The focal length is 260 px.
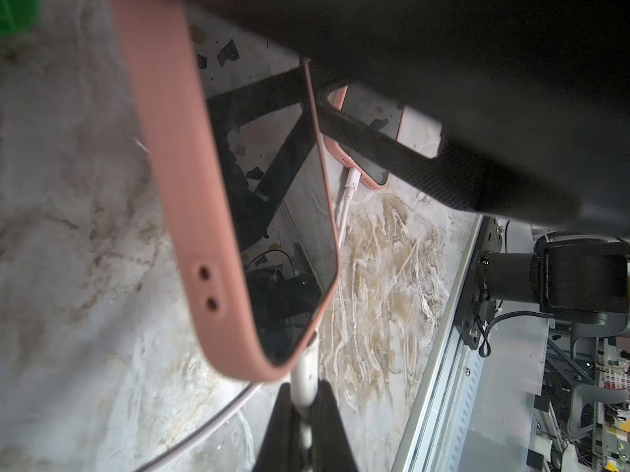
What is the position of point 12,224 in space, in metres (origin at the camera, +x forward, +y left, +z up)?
(0.093, 0.111, 0.004)

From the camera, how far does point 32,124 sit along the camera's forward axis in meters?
0.098

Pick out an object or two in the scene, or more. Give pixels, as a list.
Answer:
- phone [198, 196]
- charging cable [303, 378]

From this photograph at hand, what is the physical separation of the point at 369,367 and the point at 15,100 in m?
0.255

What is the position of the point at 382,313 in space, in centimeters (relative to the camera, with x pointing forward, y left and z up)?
(24.2, -6.1, -6.7)

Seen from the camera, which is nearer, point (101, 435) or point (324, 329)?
point (101, 435)

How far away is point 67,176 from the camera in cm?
10.4

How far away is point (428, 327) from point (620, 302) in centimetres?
19.3

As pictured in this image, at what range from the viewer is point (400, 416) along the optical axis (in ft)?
0.840

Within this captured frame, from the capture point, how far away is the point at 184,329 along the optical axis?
130 mm

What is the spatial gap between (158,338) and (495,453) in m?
0.571

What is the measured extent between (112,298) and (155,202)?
0.044 meters

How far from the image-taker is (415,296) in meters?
0.282

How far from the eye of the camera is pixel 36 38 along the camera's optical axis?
0.330 feet

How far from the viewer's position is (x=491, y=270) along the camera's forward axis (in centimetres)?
37.7

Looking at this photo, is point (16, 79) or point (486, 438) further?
point (486, 438)

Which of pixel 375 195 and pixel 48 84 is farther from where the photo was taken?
pixel 375 195

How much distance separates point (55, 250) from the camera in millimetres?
100
